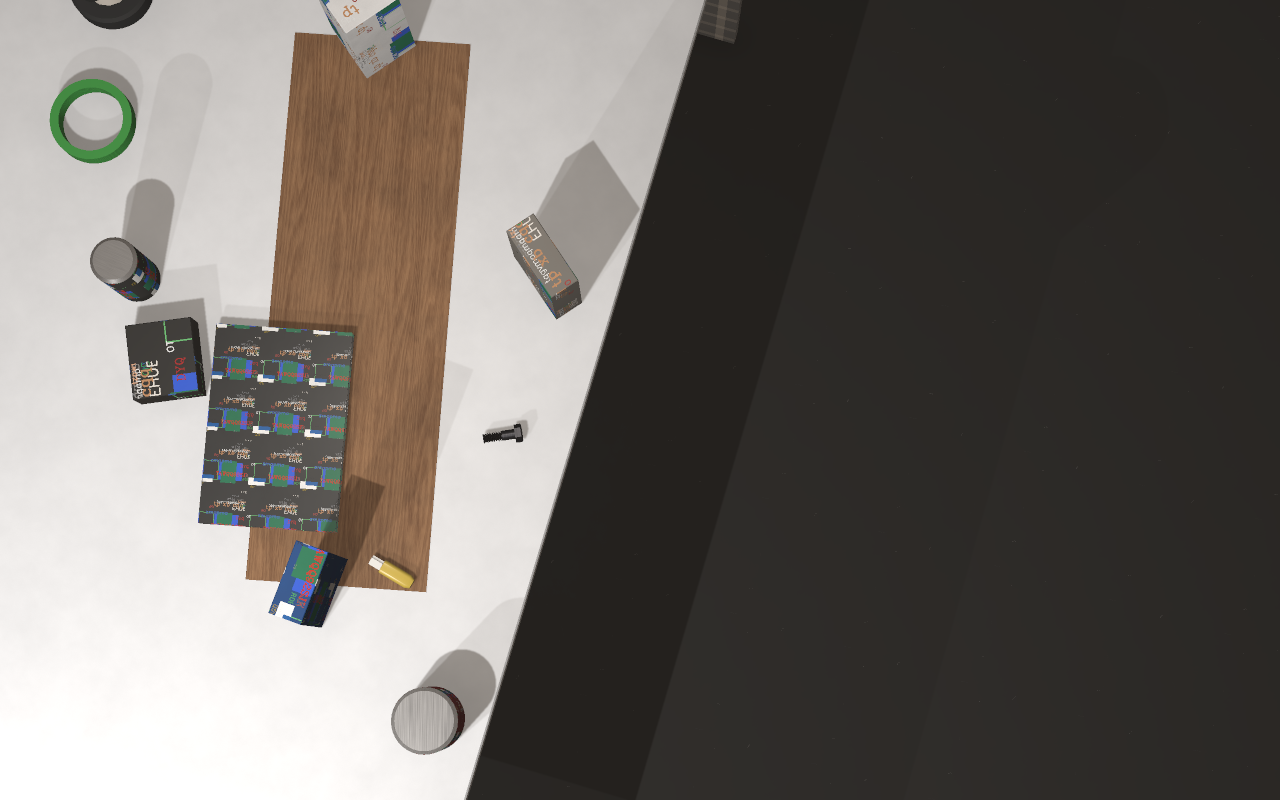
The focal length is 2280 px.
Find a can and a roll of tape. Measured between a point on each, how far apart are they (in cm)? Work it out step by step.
Can: at (125, 269), depth: about 255.4 cm
Roll of tape: at (70, 98), depth: about 269.9 cm
Offset across the image: about 23.2 cm
Depth offset = 269.9 - 255.4 = 14.5 cm
Straight-line distance = sqrt(offset across the image^2 + depth offset^2) = sqrt(23.2^2 + 14.5^2) = 27.4 cm
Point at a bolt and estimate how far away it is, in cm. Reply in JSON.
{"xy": [505, 435], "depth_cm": 265.1}
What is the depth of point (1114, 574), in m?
3.577
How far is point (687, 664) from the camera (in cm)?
356.2
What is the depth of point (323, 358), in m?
2.660
